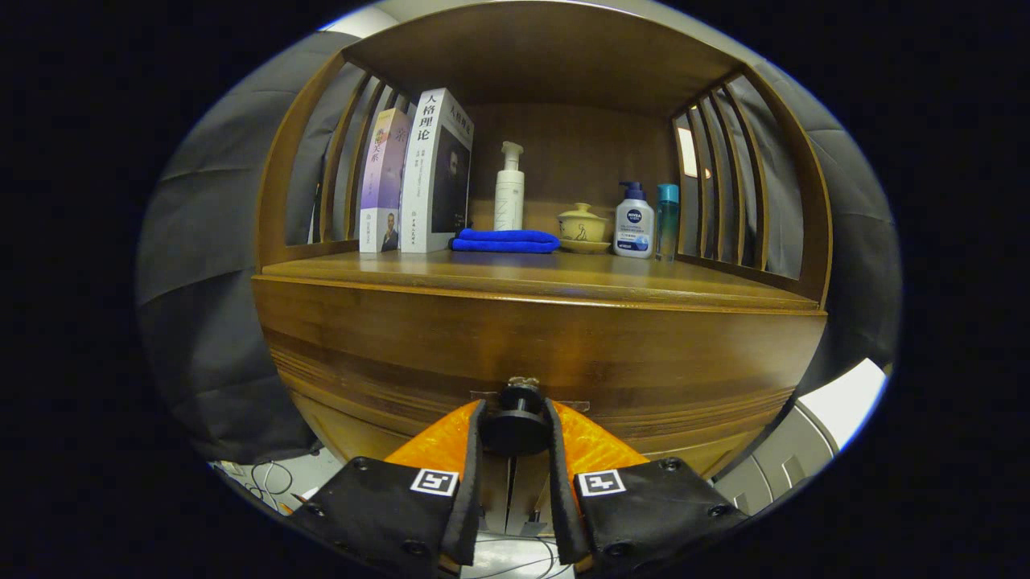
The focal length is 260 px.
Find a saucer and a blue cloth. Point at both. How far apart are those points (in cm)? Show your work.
Saucer: pixel (577, 246), depth ≈ 35.9 cm
Blue cloth: pixel (505, 242), depth ≈ 31.8 cm
Gap across the image ≈ 9.8 cm
Depth gap = 35.9 - 31.8 = 4.1 cm
Distance = √(gap across the image² + depth gap²) = √(9.8² + 4.1²) = 10.6 cm
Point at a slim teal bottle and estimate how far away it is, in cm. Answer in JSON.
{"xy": [666, 190], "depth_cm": 32.1}
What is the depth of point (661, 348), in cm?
14.1
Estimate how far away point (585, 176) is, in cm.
42.7
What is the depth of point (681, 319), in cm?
13.5
